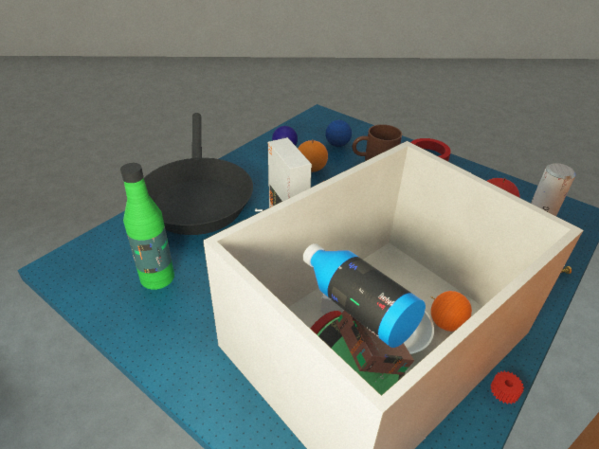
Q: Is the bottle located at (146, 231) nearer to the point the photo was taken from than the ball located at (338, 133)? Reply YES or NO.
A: YES
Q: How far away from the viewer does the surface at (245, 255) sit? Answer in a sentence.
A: It's roughly 0.646 m from the lens.
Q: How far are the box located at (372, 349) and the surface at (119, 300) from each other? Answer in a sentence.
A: The distance is about 0.458 m.
